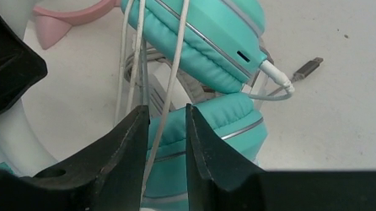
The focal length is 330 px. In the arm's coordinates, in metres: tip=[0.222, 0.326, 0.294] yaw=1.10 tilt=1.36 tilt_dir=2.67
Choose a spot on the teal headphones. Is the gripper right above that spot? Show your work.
Teal headphones: at (196, 31)
Going straight down, the gripper lands at: (165, 128)
Offset right in the picture ≈ 0.015 m
Offset up in the picture ≈ 0.046 m
Picture right, in the arm's axes = (cos(yaw), sin(yaw)) = (cos(1.10), sin(1.10)) = (0.454, 0.891)
Picture up, in the arm's axes = (-sin(yaw), cos(yaw)) = (-0.891, 0.454)
Move = offset right · picture right + offset up · picture up = 0.015 · (0.454, 0.891) + 0.046 · (-0.891, 0.454) = (-0.034, 0.034) m
Goal = tip + move = (0.222, 0.326) + (-0.034, 0.034) = (0.188, 0.360) m
Distance to move = √((-0.034)² + 0.034²) = 0.048 m
Lined up (within 0.02 m)? 0.048 ≥ 0.02, so no
